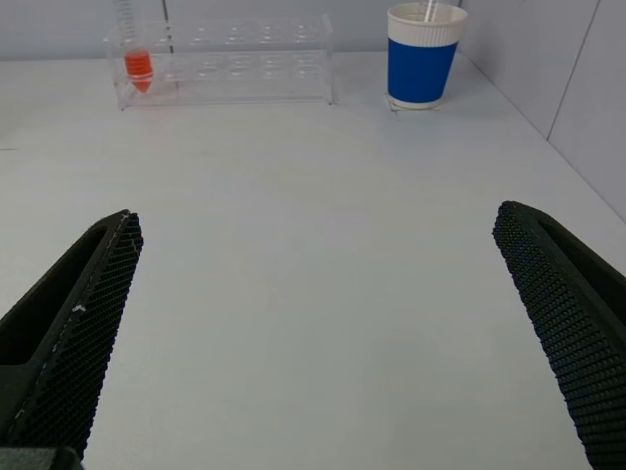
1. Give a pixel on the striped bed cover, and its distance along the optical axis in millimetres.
not in view
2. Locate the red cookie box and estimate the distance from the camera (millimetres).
can't see any red cookie box
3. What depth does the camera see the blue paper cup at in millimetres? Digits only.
474
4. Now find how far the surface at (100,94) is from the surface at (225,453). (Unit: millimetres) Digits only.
474
